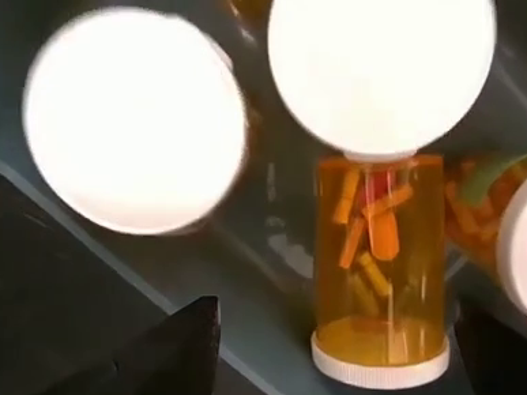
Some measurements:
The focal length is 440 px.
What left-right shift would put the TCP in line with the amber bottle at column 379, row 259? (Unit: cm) Right: 1.2cm
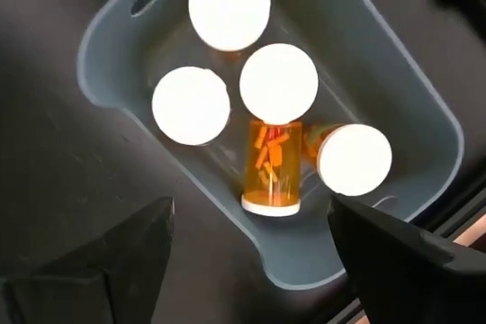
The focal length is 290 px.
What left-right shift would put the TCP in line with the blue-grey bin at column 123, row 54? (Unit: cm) Left: 7.9cm
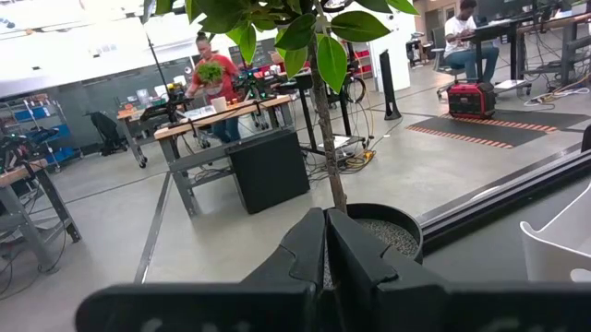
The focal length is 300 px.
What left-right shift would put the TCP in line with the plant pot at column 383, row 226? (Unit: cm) Right: 6.7cm
